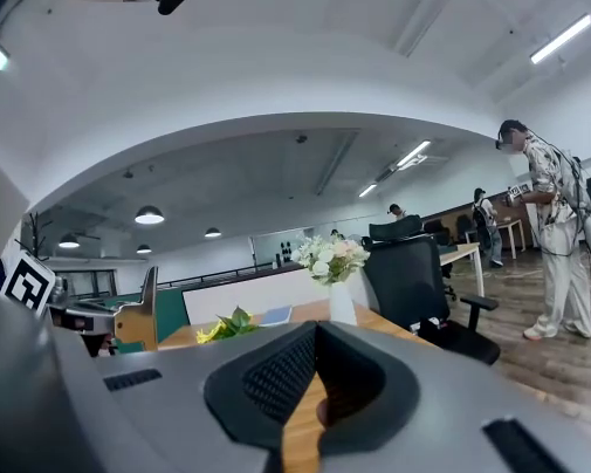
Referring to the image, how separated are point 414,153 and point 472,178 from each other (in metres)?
1.548

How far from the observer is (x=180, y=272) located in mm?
5633

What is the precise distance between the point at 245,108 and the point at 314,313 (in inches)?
59.96

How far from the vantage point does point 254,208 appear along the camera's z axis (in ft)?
19.451

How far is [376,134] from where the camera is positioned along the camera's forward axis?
3.417 meters

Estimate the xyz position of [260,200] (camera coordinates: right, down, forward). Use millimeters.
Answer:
(-1202, -1209, 5956)

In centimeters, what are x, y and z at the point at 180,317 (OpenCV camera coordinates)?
(-72.7, 50.4, 97.5)

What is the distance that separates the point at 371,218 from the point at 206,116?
17.510 feet

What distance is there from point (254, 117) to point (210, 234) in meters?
5.202

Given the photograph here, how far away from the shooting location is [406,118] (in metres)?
1.314

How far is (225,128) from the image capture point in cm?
127.2

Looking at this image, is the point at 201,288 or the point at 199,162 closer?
the point at 201,288

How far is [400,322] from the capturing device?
34.30 inches

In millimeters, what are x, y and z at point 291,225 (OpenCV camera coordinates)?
(-119, -369, 5859)

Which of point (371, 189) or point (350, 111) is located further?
point (371, 189)

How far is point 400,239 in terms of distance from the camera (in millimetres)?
1013

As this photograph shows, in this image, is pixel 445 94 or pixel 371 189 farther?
pixel 371 189

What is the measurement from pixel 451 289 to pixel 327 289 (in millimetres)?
2254

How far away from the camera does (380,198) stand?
5423mm

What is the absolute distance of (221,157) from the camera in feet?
12.388

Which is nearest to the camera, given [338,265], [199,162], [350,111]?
[338,265]

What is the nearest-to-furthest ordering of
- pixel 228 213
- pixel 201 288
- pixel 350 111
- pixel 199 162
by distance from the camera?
pixel 201 288, pixel 350 111, pixel 199 162, pixel 228 213

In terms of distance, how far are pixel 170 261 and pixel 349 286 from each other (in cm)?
663.2
